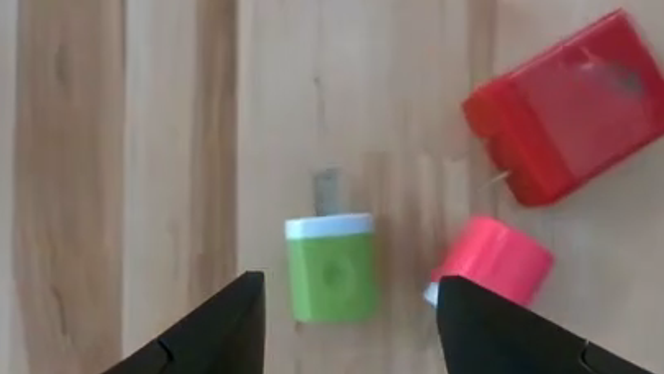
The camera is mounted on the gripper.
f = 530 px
The red block at pixel (574, 105) and the green-white charger at pixel (332, 263) are 9.5 cm apart.
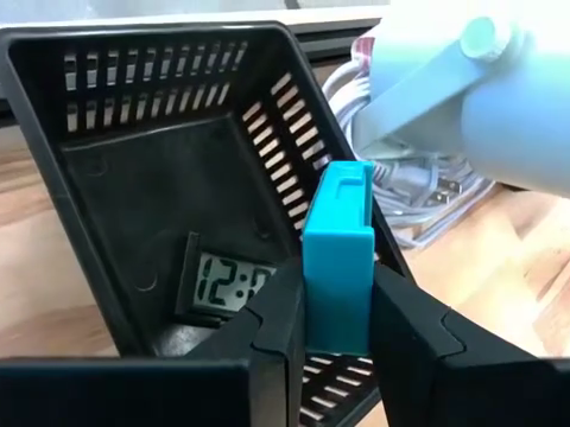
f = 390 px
The small digital clock at pixel (227, 285) and pixel (154, 193) are 5.1 cm apart.
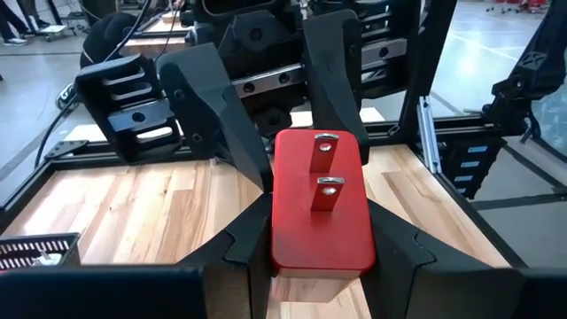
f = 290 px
The block at pixel (320, 203) and pixel (303, 295) are 4.0 cm apart.
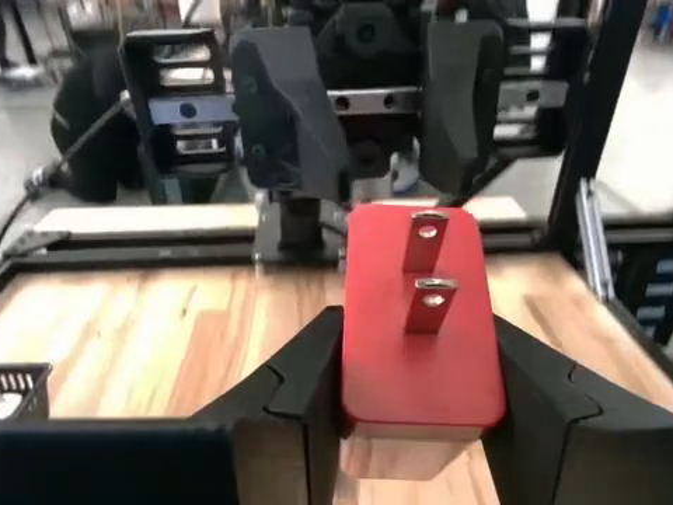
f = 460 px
Pixel (37, 56) and the red plug adapter at pixel (417, 321) are 565.5 cm apart.
